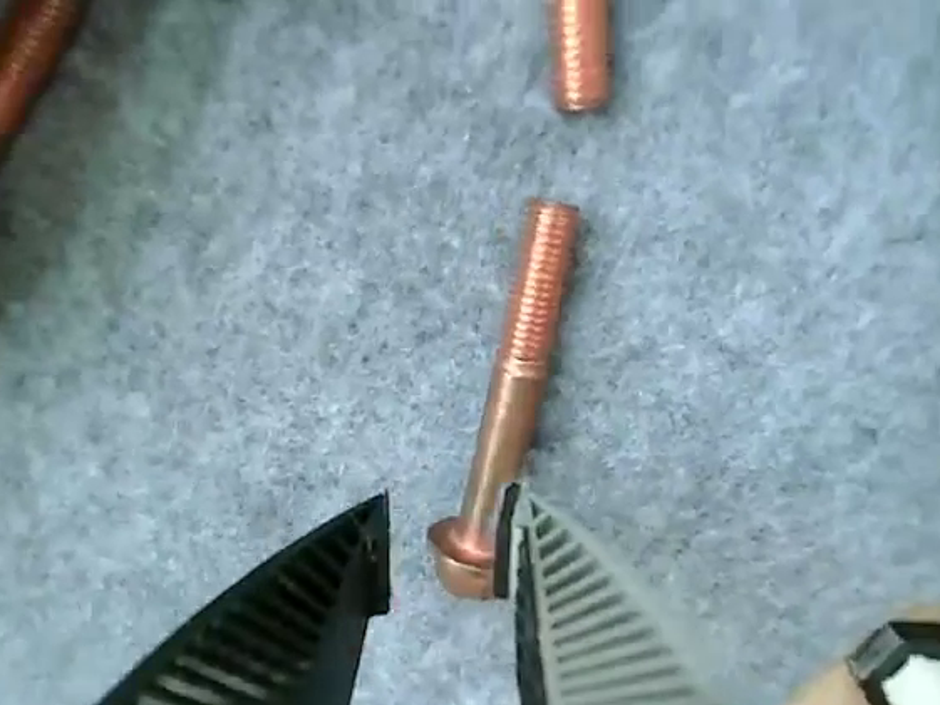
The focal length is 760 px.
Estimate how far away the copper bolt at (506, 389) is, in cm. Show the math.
True size ≈ 7.7 cm
Endpoints: (453, 594), (556, 204)
Size in the image = √((556 − 453)² + (594 − 204)²) = 403 px
Depth = focal length × true size / size in the image = 760 × 7.7 / 403 = 14.5 cm
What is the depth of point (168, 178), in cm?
13.0
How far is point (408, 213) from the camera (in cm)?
13.0
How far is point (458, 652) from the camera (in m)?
0.17
